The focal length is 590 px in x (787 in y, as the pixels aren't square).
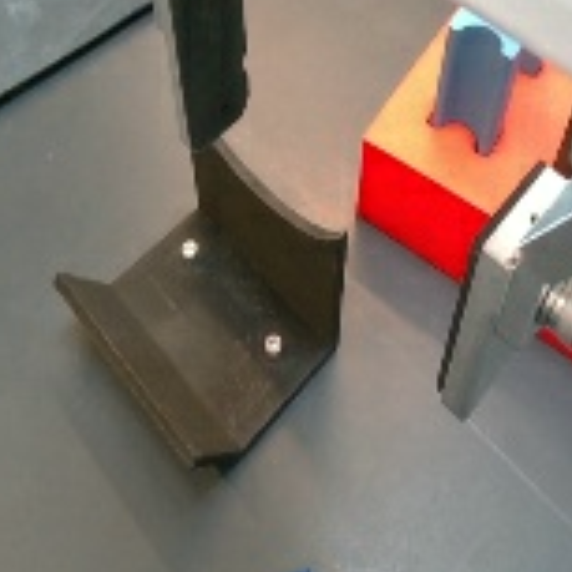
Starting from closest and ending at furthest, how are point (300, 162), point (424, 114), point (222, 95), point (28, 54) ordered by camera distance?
point (222, 95) → point (424, 114) → point (300, 162) → point (28, 54)

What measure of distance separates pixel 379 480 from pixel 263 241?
0.394 ft

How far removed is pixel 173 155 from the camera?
1.385 ft

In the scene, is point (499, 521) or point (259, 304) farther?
point (259, 304)

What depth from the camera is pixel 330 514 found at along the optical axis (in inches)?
11.60

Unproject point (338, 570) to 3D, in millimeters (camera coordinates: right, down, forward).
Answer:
(26, 105, 281)

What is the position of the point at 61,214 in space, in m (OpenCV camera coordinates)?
(-0.150, -0.035, 0.396)

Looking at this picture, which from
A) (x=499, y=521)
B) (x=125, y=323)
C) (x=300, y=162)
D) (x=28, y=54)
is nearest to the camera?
(x=499, y=521)

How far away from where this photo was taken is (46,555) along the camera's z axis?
0.939 ft

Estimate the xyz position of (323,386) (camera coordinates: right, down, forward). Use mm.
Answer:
(22, 43, 331)

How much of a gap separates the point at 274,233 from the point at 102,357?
115 millimetres

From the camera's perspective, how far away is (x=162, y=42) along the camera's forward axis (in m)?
0.484

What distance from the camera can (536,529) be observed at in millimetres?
289

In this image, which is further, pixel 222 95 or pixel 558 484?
pixel 558 484

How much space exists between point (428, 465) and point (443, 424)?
0.071 ft

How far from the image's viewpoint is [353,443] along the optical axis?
0.314m

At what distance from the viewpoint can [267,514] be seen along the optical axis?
0.295m

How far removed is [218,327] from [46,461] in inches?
4.26

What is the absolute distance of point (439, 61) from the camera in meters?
0.390

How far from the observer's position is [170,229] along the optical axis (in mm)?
389

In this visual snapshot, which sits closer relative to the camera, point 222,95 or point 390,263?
point 222,95

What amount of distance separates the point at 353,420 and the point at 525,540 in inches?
3.92

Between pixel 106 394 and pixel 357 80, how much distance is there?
264 mm
